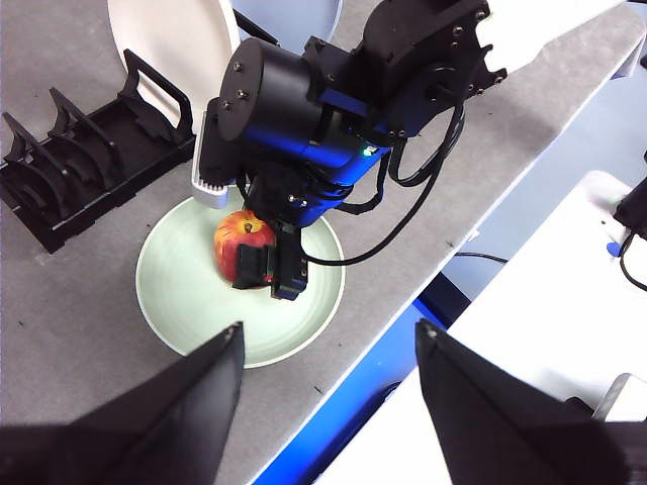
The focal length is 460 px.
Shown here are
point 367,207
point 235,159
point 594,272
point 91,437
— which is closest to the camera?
point 91,437

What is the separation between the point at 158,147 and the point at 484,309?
0.409 m

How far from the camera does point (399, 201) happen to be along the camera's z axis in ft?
1.770

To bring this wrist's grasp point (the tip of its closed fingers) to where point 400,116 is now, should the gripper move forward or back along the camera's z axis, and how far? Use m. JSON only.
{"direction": "forward", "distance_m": 0.134}

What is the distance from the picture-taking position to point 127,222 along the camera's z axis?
0.493m

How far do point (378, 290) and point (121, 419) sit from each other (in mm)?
412

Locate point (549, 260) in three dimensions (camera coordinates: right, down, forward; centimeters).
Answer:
(24.9, 2.0, 52.7)

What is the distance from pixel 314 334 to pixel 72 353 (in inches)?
8.74

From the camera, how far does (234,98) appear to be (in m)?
0.272

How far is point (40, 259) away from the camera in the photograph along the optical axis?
46.3cm

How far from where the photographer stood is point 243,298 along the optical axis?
0.456 metres

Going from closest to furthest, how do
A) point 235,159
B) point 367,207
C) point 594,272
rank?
point 235,159 < point 367,207 < point 594,272

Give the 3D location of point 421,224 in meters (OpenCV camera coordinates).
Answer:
(0.103, -0.021, 0.527)

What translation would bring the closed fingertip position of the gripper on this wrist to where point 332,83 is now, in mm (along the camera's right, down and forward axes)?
(1, -115, 120)

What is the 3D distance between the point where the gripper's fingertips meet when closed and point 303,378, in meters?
0.317

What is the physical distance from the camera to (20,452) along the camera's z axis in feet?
0.175

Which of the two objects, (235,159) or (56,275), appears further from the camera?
(56,275)

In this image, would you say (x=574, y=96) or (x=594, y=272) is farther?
(x=574, y=96)

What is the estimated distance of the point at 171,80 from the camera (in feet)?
1.735

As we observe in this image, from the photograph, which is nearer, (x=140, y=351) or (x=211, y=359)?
(x=211, y=359)

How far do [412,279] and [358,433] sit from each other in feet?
0.545

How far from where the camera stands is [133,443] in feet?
0.236

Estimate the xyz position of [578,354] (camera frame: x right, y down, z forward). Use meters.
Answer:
(0.255, 0.115, 0.475)

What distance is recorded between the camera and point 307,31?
550mm

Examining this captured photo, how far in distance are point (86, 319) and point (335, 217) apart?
0.887 ft

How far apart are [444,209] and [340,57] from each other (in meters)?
0.313

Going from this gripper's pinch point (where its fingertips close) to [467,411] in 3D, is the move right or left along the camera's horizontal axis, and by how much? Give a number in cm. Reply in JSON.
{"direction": "right", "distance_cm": 2.9}
